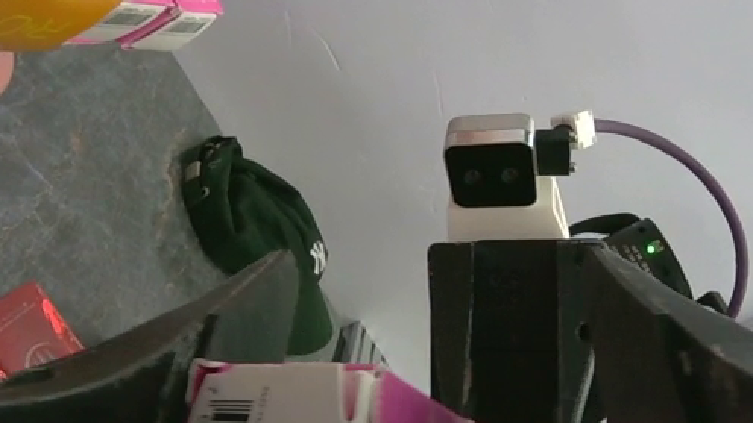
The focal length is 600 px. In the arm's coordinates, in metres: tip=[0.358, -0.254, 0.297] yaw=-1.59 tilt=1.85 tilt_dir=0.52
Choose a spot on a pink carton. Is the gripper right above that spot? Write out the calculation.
Pink carton: pixel (196, 9)
Where the gripper would land: below the picture
Error right in the picture: about -0.104 m
Error up in the picture: about 0.114 m
Picture right, in the arm's axes = (cos(yaw), sin(yaw)) = (cos(-1.59), sin(-1.59)) = (-0.019, -1.000)
Picture up, in the arm's axes = (-sin(yaw), cos(yaw)) = (1.000, -0.019)
Move = error right * picture right + error up * picture up = -0.104 * (-0.019, -1.000) + 0.114 * (1.000, -0.019) = (0.116, 0.102) m
New position = tip + move = (0.358, -0.254) + (0.116, 0.102) = (0.474, -0.152) m
Distance to move = sqrt(0.116^2 + 0.102^2) = 0.154 m
Lined up (within 0.02 m)? 0.154 >= 0.02, so no
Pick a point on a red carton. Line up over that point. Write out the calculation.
Red carton: pixel (20, 332)
Where the gripper would land: below the picture
Error right in the picture: about -0.023 m
Error up in the picture: about 0.140 m
Picture right, in the arm's axes = (cos(yaw), sin(yaw)) = (cos(-1.59), sin(-1.59)) = (-0.019, -1.000)
Picture up, in the arm's axes = (-sin(yaw), cos(yaw)) = (1.000, -0.019)
Move = error right * picture right + error up * picture up = -0.023 * (-0.019, -1.000) + 0.140 * (1.000, -0.019) = (0.140, 0.020) m
New position = tip + move = (0.358, -0.254) + (0.140, 0.020) = (0.498, -0.234) m
Distance to move = sqrt(0.140^2 + 0.020^2) = 0.141 m
Lined up already (within 0.02 m)? 0.141 >= 0.02, so no
